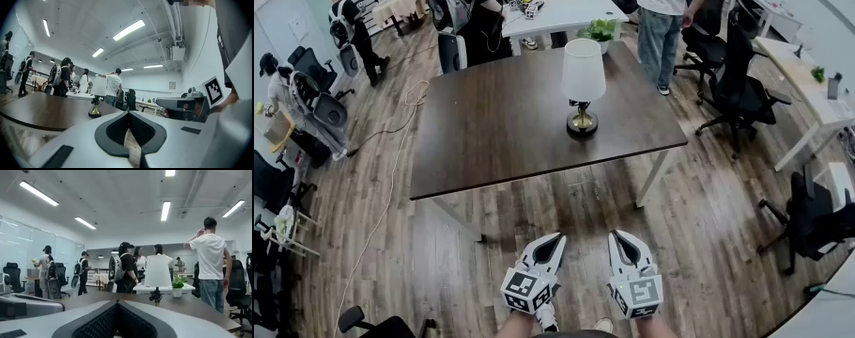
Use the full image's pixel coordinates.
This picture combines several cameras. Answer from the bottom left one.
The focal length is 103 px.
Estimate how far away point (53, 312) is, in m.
0.13
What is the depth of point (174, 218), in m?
4.50
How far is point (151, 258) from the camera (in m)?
0.56
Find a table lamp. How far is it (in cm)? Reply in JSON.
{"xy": [159, 276], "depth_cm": 50.6}
